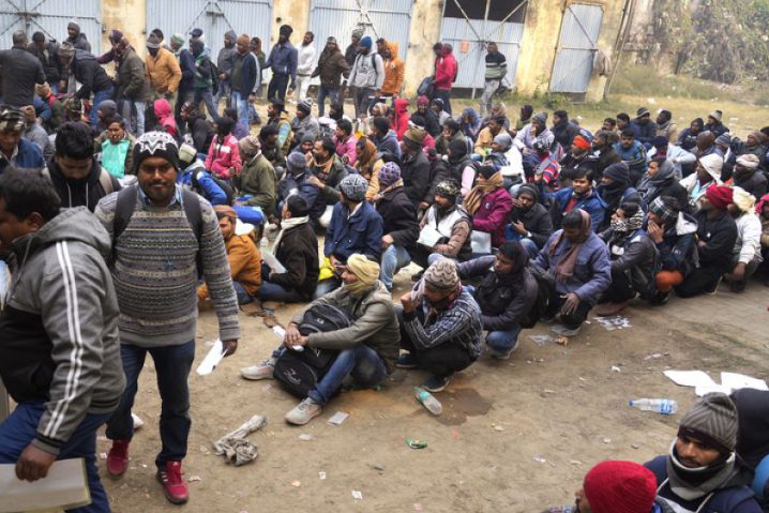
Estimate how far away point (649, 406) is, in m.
5.992
